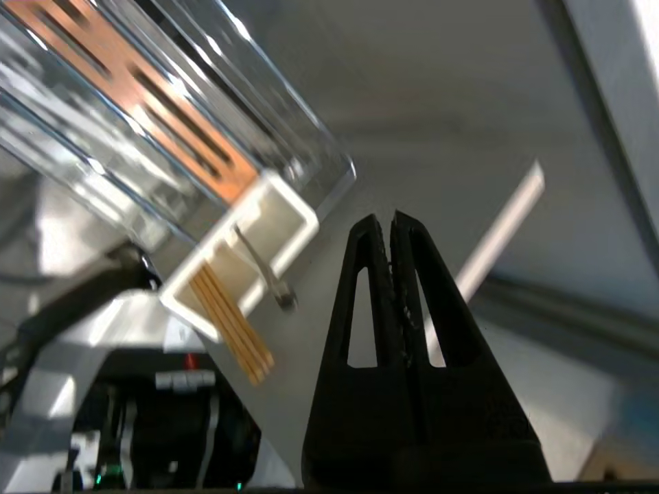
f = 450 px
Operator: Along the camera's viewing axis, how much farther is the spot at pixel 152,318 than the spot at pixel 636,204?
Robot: ~34 cm
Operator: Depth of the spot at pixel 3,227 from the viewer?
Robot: ~83 cm
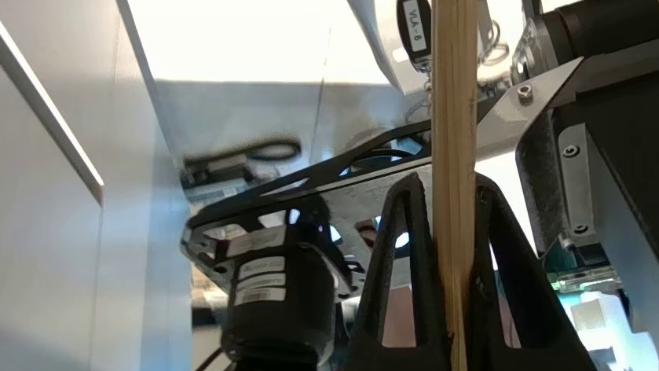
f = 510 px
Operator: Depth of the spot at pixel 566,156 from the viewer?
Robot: ~31 cm
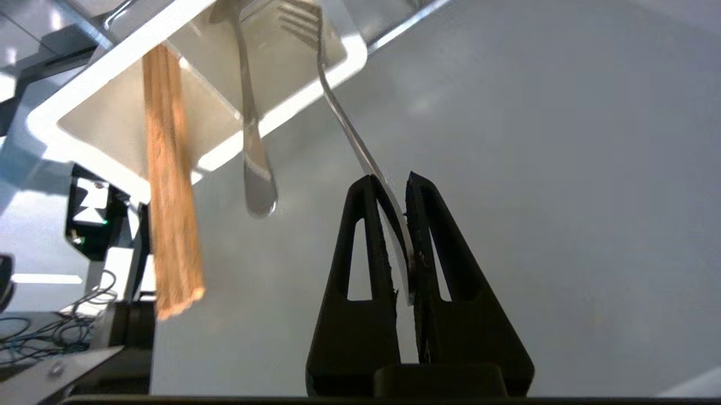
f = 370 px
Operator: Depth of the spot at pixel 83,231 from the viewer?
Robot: ~69 cm
